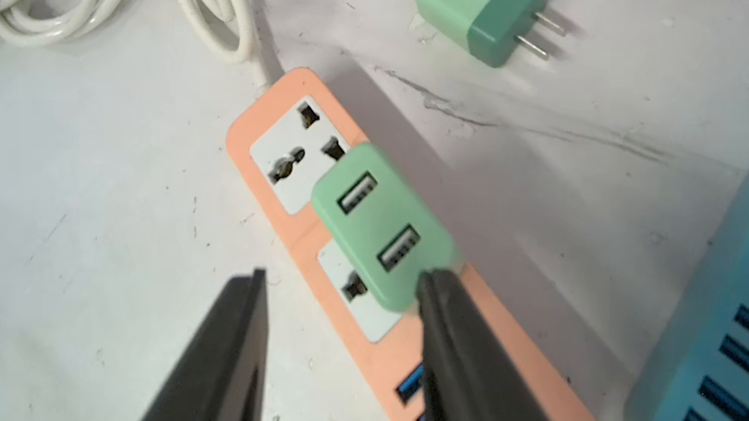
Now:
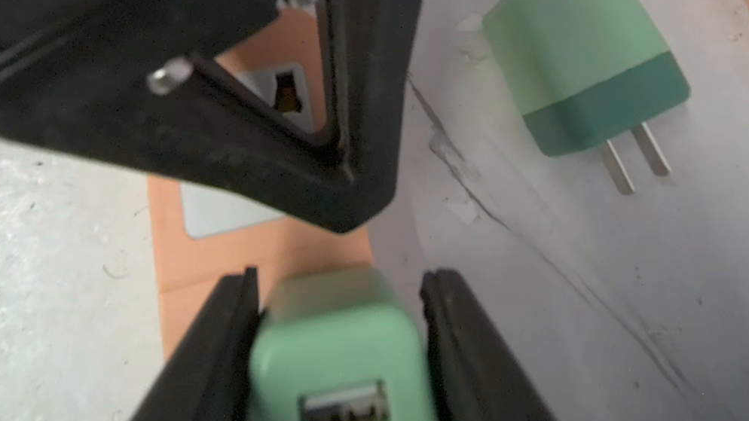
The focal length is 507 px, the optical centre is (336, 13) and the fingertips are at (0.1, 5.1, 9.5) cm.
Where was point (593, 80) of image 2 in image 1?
[481, 6]
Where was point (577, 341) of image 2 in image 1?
[572, 169]
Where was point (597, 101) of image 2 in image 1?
[487, 19]
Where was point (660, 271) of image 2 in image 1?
[609, 94]
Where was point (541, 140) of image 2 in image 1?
[487, 61]
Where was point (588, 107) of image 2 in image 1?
[483, 25]
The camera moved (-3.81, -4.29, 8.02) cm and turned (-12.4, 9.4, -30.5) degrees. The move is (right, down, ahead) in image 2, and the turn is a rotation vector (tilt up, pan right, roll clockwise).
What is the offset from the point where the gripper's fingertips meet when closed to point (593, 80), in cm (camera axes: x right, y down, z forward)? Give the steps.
Match in image 1: (481, 6)
Lens distortion: small
Corrected for the turn = (481, 6) rotated by (12.4, -9.4, 30.5) degrees = (411, -46)
Shift in x = 411 - 593 = -182 px
Pixels from centre = 411 - 336 = 75 px
Depth = (focal length * move right - pixels from centre * move ahead) / shift = (507 * (-3.81) - 75 * 8.02) / (-182) = (-1931.67 - 601.5) / (-182) = -2533.17 / (-182) = 13.9 cm
Right of the camera = (x - centre x) * depth / focal length = (593 - 336) * 13.9 / 507 = 7.0 cm
Down from the camera = (y - centre y) * depth / focal length = (80 - 13) * 13.9 / 507 = 1.8 cm
From the fingertips = (right, down, depth) - fingertips = (7.0, 1.8, 13.9) - (0.1, 5.1, 9.5) = (6.9, -3.3, 4.4) cm
Would closing now pinch that exact spot? no
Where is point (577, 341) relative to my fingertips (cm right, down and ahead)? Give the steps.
Match in image 1: (572, 169)
Lens distortion: small
Corrected for the turn = (572, 169) rotated by (12.4, -9.4, 30.5) degrees = (399, 121)
Shift in y = 121 - 341 = -220 px
Pixels from centre = 121 - 13 = 108 px
Depth = (focal length * move down - pixels from centre * move ahead) / shift = (507 * (-4.29) - 108 * 8.02) / (-220) = (-2175.03 - 866.16) / (-220) = -3041.19 / (-220) = 13.8 cm
Right of the camera ~ 6.6 cm
Down from the camera ~ 8.3 cm
From the fingertips = (right, down, depth) - fingertips = (6.6, 8.3, 13.8) - (0.1, 5.1, 9.5) = (6.5, 3.2, 4.3) cm
Would closing now pinch that exact spot? no
